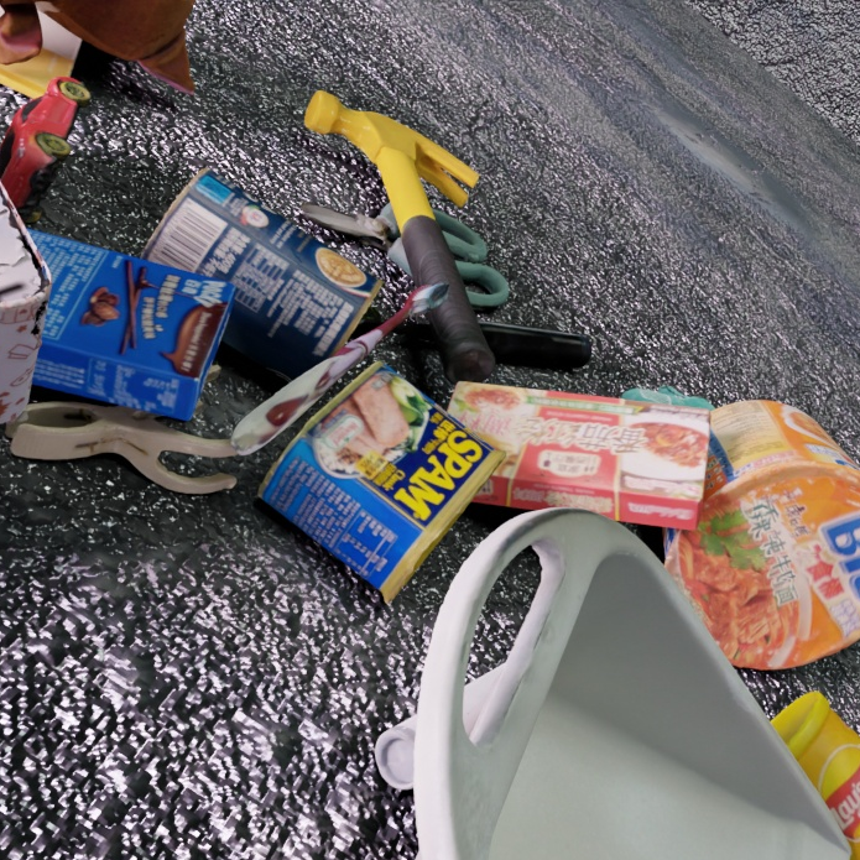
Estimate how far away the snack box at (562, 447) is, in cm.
64.7
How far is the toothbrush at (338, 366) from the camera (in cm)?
57.3
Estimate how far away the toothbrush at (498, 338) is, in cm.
77.2
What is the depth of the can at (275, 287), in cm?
61.0
